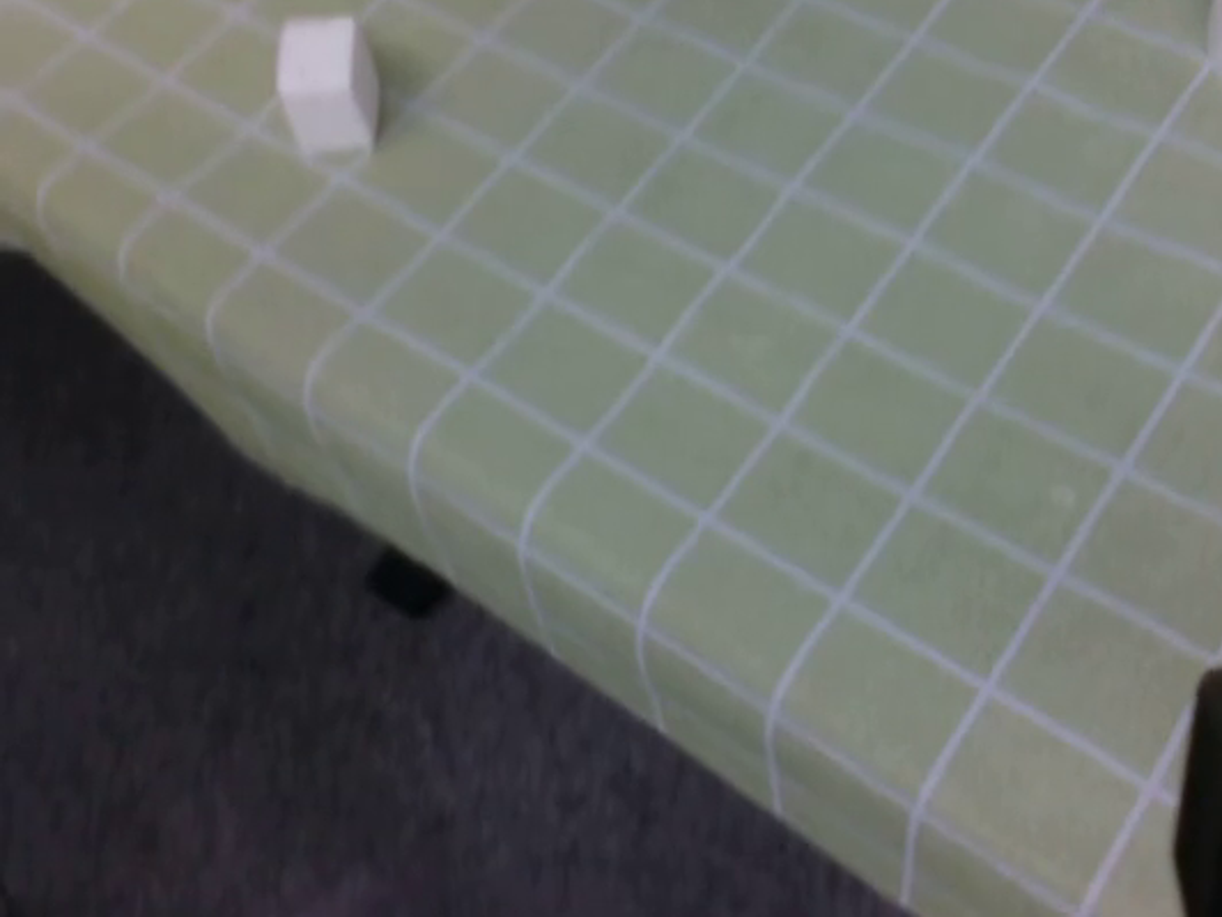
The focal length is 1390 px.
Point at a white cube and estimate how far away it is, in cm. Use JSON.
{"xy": [325, 60], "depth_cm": 49.0}
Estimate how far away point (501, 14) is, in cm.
53.6
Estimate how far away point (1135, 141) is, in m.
0.476
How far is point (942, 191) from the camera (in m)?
0.474
